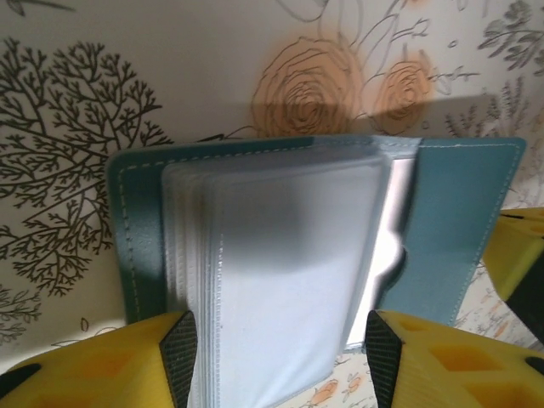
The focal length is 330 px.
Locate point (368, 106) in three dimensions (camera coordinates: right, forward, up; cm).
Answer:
(3.2, 11.2, 3.3)

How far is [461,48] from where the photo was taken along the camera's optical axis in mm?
124

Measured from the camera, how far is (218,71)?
0.267ft

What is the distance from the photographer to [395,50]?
4.24 inches

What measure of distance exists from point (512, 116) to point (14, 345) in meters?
0.219

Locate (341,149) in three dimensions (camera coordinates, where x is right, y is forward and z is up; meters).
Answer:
(0.020, 0.100, 0.017)

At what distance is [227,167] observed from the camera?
0.079 metres

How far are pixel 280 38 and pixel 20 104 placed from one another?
0.198 ft

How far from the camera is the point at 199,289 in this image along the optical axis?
0.283 ft

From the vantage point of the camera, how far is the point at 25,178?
0.070 meters

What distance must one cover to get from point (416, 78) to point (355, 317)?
0.096 m

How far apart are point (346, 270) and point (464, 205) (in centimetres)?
5.9

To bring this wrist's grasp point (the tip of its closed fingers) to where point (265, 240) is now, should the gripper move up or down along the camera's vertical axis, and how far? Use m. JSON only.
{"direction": "up", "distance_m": 0.025}

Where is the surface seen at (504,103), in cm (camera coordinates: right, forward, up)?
(11.0, 15.6, 4.8)

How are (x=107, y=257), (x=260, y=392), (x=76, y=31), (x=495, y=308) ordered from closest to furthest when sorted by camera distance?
(x=76, y=31) → (x=107, y=257) → (x=260, y=392) → (x=495, y=308)

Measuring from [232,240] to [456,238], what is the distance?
0.102 m

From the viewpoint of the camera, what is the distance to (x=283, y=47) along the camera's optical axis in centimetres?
8.7

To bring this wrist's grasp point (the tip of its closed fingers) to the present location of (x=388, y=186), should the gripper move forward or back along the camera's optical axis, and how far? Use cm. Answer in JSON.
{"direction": "forward", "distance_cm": 1.9}

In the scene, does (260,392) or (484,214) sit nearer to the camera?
(260,392)

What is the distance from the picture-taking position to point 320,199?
90 millimetres

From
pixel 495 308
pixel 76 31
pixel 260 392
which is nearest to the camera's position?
pixel 76 31

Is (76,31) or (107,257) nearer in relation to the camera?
(76,31)

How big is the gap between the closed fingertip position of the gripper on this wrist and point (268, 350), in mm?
18

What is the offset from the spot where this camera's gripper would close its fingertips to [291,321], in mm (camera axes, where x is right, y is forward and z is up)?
(4, 12, -3)

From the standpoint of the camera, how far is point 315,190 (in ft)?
0.290

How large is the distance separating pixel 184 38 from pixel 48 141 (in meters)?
0.037
